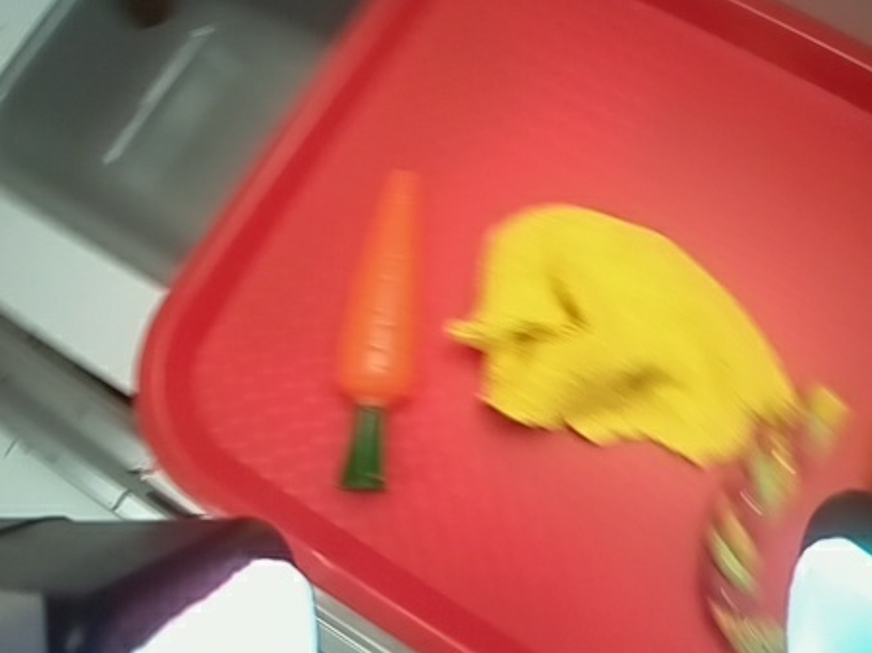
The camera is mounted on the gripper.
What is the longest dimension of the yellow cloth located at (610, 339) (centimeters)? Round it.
13 cm.
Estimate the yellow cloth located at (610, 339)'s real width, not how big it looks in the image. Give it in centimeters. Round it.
8 cm.
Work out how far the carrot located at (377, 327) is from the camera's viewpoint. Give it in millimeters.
240 mm.
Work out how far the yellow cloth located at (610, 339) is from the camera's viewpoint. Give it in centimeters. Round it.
23 cm.
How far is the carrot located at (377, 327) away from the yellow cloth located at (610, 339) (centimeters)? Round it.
9 cm.
